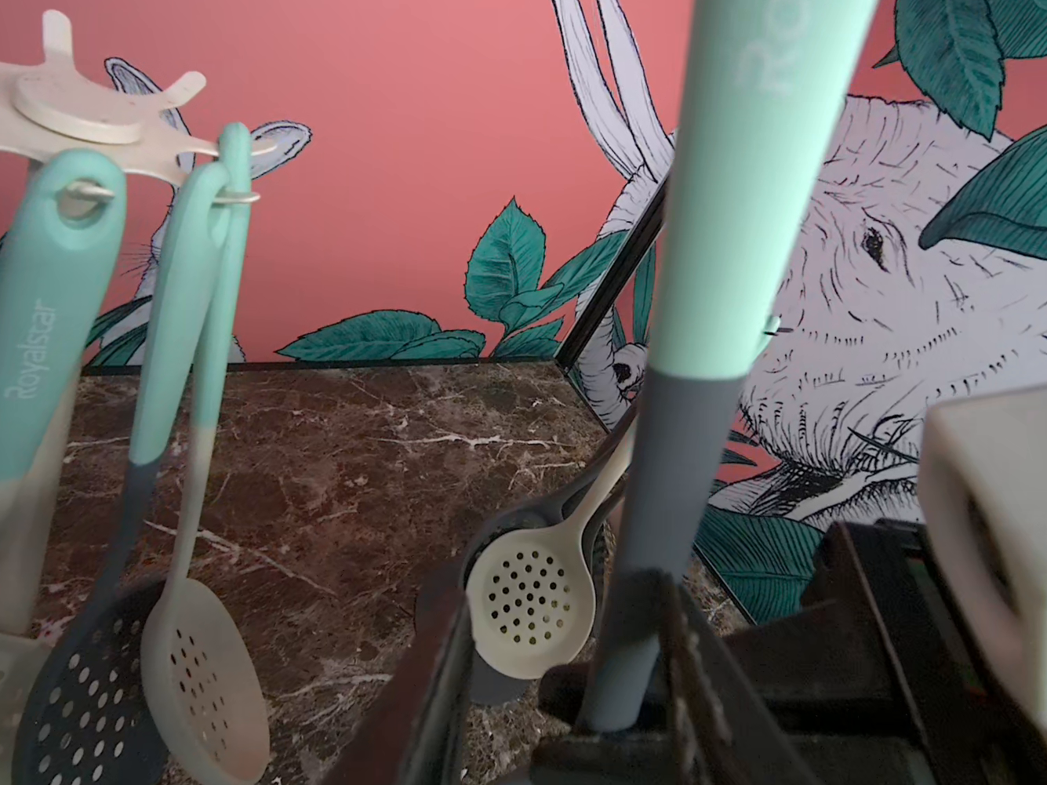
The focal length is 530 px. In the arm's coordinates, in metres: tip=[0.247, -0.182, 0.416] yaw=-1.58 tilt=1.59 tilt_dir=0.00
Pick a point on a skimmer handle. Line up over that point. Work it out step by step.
Skimmer handle: pixel (743, 183)
Going straight down, the gripper lands at: (562, 613)
Gap right in the image ≈ -0.020 m (as if seen from straight overhead; perspective puts the point's pixel right of the landing spot)
Gap up in the image ≈ -0.007 m (as if seen from straight overhead; perspective puts the point's pixel above the landing spot)
Image right, in the arm's axes = (cos(yaw), sin(yaw)) = (cos(-1.58), sin(-1.58)) = (-0.009, -1.000)
Image up, in the arm's axes = (-sin(yaw), cos(yaw)) = (1.000, -0.009)
Move = gap right × image right + gap up × image up = -0.020 × (-0.009, -1.000) + (-0.007) × (1.000, -0.009) = (-0.007, 0.020) m
New position = tip + move = (0.247, -0.182) + (-0.007, 0.020) = (0.240, -0.162) m
Distance to move = √((-0.007)² + 0.020²) = 0.021 m
Lined up to begin with (within 0.02 m)? 0.021 ≥ 0.02, so no
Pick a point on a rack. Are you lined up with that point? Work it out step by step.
Rack: pixel (80, 118)
Going straight down, the gripper lands at: (562, 613)
Gap right in the image ≈ -0.140 m
Gap up in the image ≈ 0.074 m
Image right, in the arm's axes = (cos(yaw), sin(yaw)) = (cos(-1.58), sin(-1.58)) = (-0.009, -1.000)
Image up, in the arm's axes = (-sin(yaw), cos(yaw)) = (1.000, -0.009)
Move = gap right × image right + gap up × image up = -0.140 × (-0.009, -1.000) + 0.074 × (1.000, -0.009) = (0.075, 0.139) m
New position = tip + move = (0.247, -0.182) + (0.075, 0.139) = (0.322, -0.043) m
Distance to move = √(0.075² + 0.139²) = 0.158 m
Lined up (within 0.02 m)? 0.158 ≥ 0.02, so no
